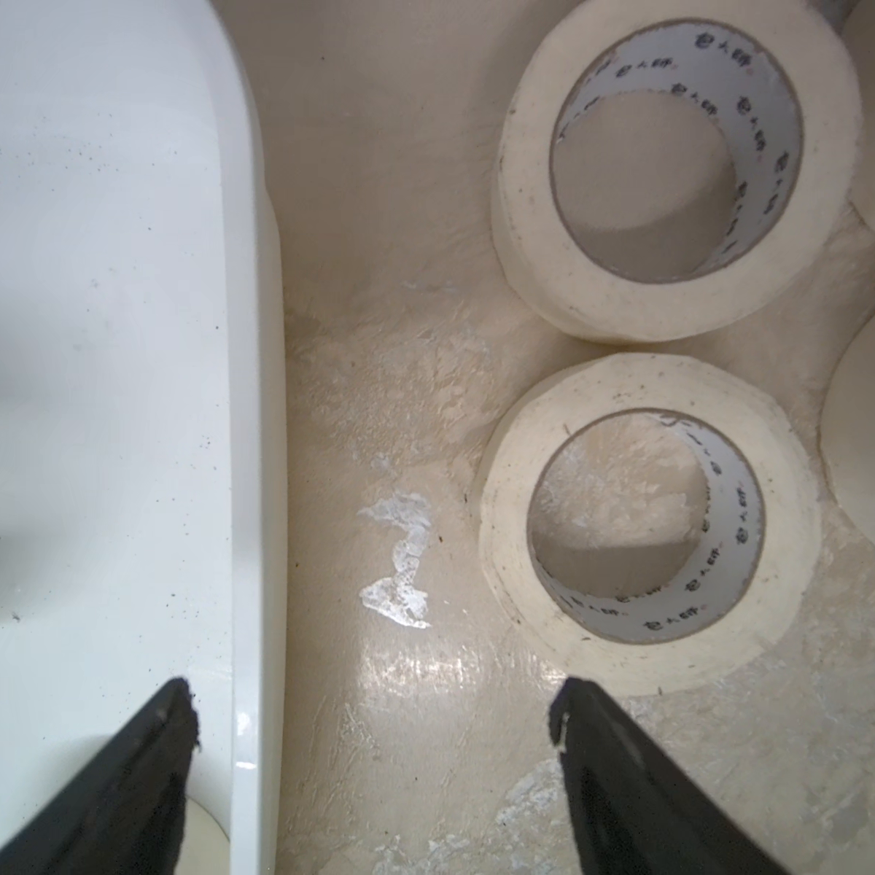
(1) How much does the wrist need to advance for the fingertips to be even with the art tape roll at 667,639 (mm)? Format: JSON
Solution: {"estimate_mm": 68}
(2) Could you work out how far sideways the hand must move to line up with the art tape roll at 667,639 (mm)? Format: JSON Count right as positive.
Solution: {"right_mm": 104}
